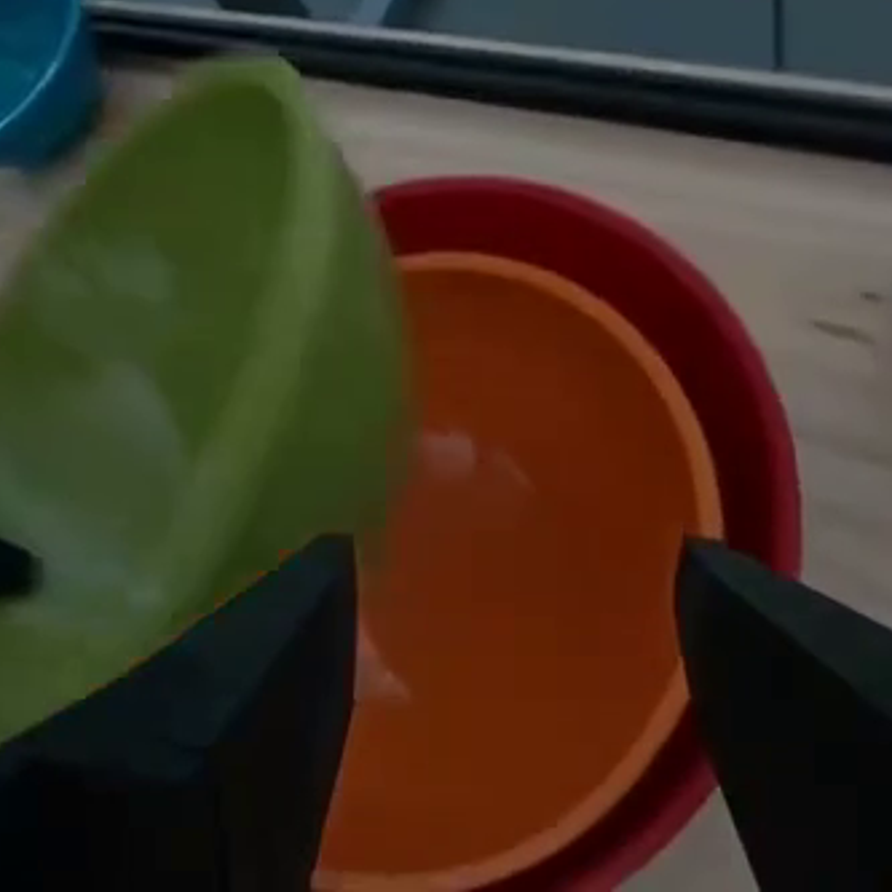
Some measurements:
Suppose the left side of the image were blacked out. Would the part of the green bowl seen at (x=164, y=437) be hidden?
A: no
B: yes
B: yes
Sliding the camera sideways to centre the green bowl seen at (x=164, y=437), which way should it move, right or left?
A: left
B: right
A: left
